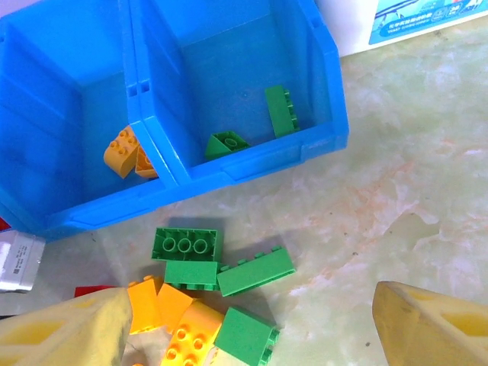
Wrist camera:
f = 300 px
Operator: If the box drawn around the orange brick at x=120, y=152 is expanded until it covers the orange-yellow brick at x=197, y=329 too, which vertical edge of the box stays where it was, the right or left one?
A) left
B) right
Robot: A
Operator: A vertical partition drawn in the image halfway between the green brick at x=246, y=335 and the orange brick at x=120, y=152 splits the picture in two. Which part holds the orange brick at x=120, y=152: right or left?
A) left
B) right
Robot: A
